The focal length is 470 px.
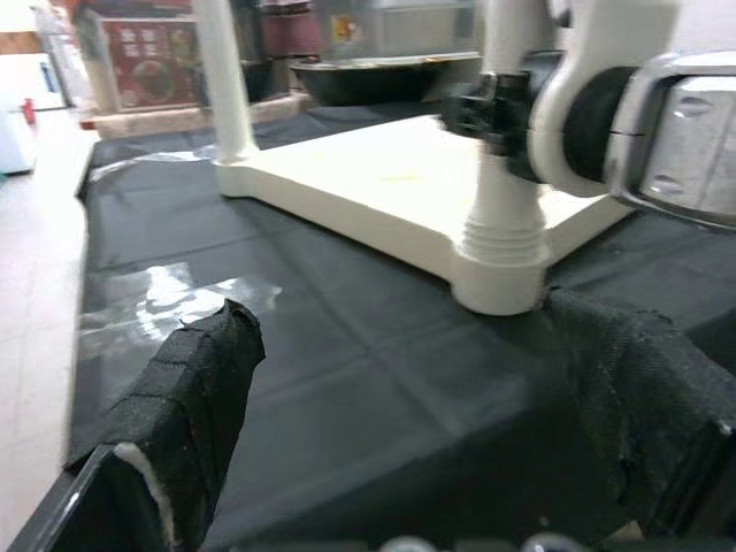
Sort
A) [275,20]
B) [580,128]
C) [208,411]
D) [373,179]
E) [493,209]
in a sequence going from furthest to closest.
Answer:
1. [275,20]
2. [373,179]
3. [493,209]
4. [580,128]
5. [208,411]

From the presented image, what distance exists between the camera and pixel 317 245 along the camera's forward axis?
367 mm

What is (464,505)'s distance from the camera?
0.632 ft

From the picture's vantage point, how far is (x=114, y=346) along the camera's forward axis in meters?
0.262

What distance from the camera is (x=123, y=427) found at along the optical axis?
63 mm

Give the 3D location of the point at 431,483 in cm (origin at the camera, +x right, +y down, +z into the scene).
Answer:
(2.4, 8.1, 18.4)

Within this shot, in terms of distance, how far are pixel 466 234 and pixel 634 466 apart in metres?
0.201

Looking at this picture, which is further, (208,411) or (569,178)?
(569,178)

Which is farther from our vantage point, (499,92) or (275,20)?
(275,20)

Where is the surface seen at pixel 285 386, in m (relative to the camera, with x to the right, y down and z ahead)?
(-0.041, 0.053, 0.226)

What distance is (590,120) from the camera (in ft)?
0.559

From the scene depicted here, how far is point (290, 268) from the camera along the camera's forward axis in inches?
13.13

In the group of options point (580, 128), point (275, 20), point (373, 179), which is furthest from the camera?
point (275, 20)

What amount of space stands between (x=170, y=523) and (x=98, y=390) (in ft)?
0.643

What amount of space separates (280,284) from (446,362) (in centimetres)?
13.1

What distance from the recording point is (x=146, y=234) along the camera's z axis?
40.3 cm

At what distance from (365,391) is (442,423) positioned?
0.040 meters

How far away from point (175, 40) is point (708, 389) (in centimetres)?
120.6

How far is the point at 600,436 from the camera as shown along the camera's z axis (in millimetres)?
83

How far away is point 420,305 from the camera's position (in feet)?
0.936

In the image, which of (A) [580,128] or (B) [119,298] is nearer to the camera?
(A) [580,128]

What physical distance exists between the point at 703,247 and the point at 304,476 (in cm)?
33.2

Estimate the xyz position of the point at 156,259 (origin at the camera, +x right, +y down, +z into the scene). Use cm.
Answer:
(-16.3, -1.4, 35.6)
